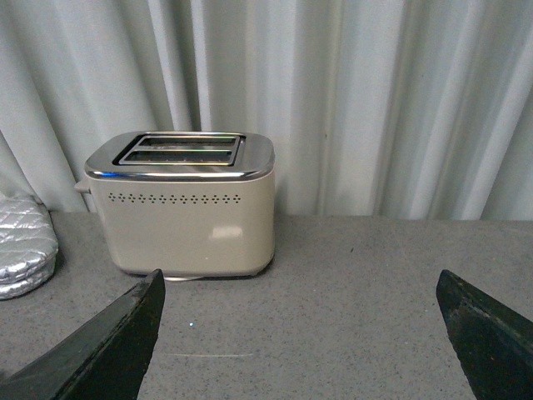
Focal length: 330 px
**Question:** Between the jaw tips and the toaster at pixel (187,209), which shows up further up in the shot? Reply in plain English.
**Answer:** The toaster at pixel (187,209) is further up in the shot.

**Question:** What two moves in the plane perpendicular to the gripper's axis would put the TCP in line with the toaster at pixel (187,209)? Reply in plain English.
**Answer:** Shift 11.0 centimetres left and 14.9 centimetres down.

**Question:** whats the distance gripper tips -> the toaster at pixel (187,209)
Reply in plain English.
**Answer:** About 34.3 centimetres.

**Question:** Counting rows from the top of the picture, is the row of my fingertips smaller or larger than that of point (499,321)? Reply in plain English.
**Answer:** The row number is smaller for the fingertips.

